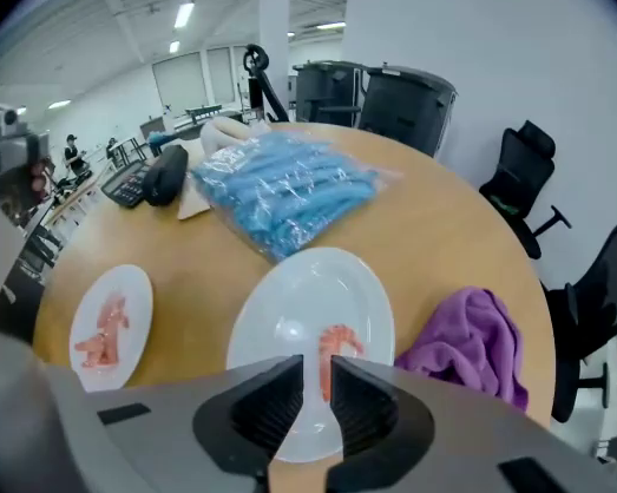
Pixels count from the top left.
From this vantage point, how far off is the plate at pixel x=300, y=307? Use cm. Just the number.
=> 14.8
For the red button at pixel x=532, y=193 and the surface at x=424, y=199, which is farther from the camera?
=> Not found
farther from camera: the shrimp at pixel x=327, y=342 than the surface at x=207, y=244?
=> No
